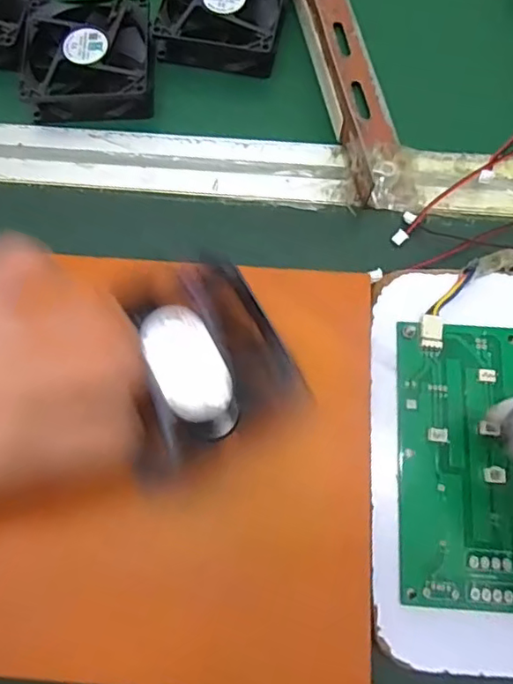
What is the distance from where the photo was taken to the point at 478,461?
0.288 meters

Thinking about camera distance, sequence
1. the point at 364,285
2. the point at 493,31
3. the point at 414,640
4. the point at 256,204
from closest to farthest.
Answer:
the point at 414,640
the point at 364,285
the point at 256,204
the point at 493,31

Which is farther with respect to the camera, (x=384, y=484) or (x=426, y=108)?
(x=426, y=108)

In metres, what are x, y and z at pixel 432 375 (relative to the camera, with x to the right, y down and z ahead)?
(0.091, 0.016, 0.299)

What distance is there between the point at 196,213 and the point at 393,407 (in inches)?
6.36

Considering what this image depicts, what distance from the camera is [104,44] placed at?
353mm

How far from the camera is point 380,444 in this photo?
0.969 feet

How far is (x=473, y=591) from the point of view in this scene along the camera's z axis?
276mm

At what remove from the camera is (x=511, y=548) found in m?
0.280

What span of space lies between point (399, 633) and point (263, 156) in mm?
270

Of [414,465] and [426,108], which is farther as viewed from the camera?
[426,108]

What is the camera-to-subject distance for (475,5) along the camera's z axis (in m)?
0.484

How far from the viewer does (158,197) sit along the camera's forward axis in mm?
351

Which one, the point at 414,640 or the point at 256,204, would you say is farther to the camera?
the point at 256,204

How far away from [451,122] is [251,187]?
280mm

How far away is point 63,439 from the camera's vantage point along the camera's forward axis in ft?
0.620

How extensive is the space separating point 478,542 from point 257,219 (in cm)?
20.9

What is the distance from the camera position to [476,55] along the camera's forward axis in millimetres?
497

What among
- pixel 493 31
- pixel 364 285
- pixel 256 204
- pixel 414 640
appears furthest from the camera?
pixel 493 31

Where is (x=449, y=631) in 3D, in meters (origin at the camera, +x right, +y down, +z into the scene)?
(0.088, 0.131, 0.275)

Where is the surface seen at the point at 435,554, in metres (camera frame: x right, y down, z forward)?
(0.084, 0.099, 0.280)

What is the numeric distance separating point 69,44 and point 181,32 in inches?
2.83
